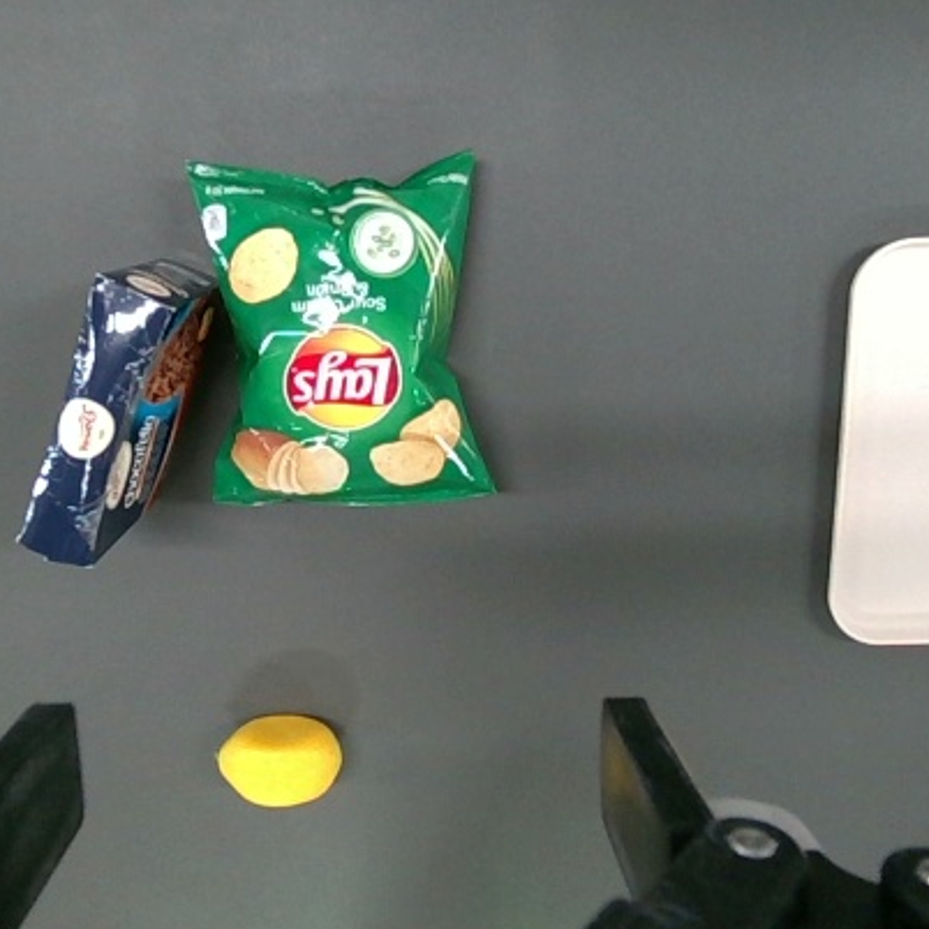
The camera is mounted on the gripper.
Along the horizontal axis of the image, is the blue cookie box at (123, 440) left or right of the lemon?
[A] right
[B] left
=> [B] left
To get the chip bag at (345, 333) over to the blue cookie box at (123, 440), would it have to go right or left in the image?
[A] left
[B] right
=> [A] left
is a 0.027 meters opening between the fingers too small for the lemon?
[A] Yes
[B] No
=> [A] Yes
